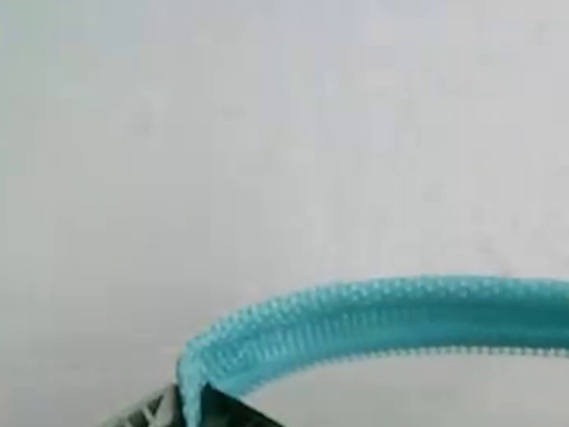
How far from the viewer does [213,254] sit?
311 mm

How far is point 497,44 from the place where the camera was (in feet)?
1.028

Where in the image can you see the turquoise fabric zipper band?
(450,314)

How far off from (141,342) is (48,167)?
108 mm

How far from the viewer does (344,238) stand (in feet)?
0.975

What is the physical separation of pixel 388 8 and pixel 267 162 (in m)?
0.087

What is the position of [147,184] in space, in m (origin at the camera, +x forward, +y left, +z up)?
(0.335, 0.062, 0.014)

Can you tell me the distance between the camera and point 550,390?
0.254m

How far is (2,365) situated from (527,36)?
0.859ft

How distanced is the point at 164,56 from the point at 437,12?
129 mm

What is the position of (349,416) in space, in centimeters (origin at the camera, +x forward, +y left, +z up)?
(26.9, -2.4, -7.4)

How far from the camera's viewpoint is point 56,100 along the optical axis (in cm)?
37.1

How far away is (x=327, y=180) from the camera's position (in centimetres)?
31.0

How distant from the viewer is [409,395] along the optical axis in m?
0.266

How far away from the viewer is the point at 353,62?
12.99 inches
